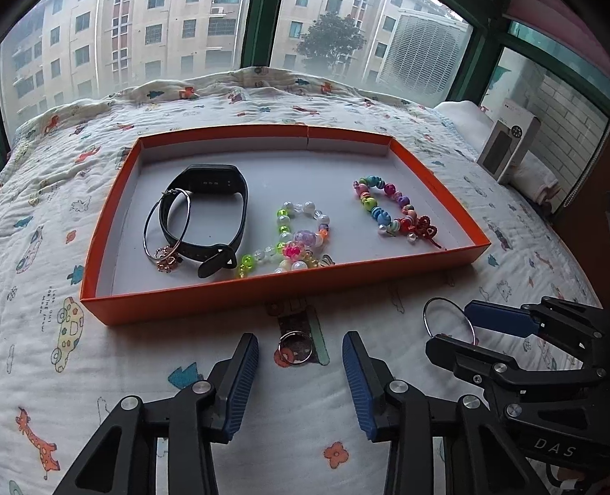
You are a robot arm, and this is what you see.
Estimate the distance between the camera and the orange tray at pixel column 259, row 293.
Approximately 5.1 inches

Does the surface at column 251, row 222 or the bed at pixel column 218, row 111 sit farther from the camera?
The bed at pixel column 218, row 111

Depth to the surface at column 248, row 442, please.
Approximately 3.5 inches

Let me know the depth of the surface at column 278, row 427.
Approximately 3.8 inches

